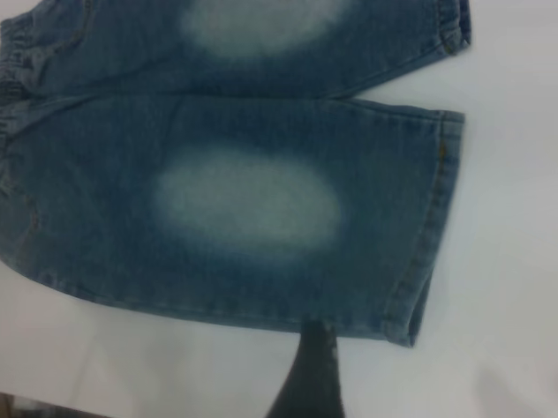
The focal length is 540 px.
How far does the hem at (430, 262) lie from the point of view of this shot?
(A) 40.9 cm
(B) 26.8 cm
(A)
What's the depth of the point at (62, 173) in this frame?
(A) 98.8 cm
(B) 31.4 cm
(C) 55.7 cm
(C)
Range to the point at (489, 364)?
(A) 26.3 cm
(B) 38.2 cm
(B)
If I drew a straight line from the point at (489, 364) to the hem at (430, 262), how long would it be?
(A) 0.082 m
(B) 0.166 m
(A)
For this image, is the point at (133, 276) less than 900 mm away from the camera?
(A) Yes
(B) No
(A)
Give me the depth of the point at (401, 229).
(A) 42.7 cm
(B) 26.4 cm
(A)
